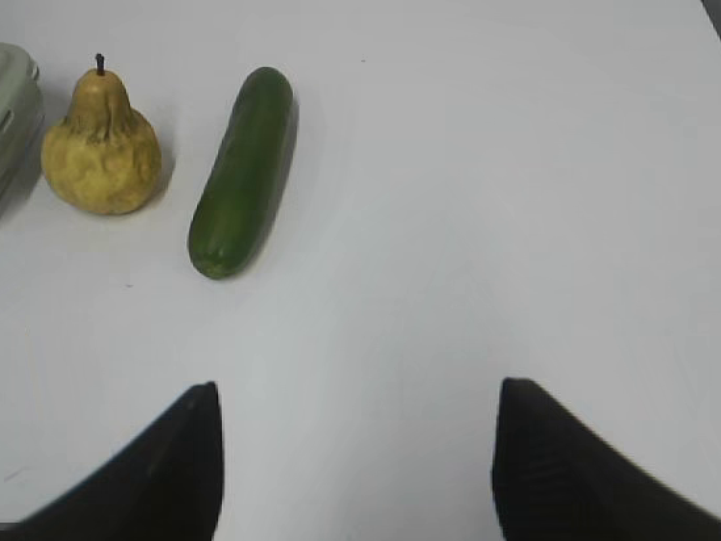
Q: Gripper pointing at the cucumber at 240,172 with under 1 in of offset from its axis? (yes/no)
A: no
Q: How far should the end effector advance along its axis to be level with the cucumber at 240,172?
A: 30.1 cm
